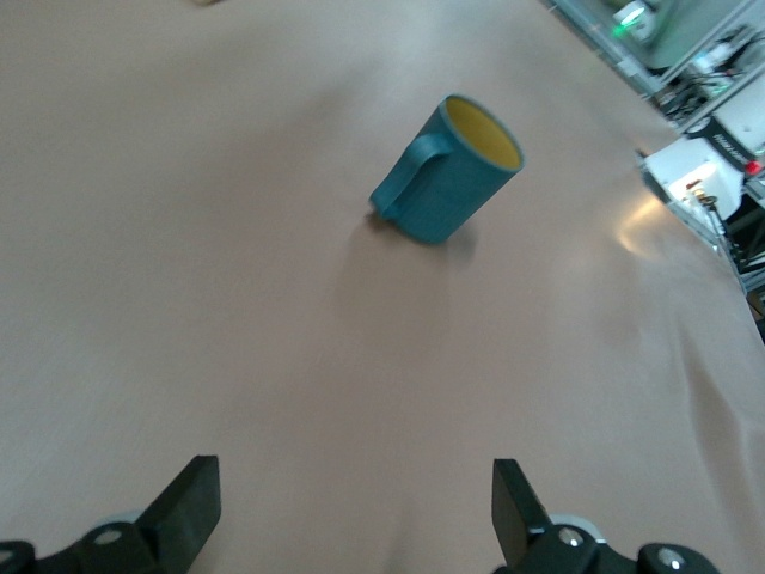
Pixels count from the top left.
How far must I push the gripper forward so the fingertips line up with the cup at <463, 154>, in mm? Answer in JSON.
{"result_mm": 167}
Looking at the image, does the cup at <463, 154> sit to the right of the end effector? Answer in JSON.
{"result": true}
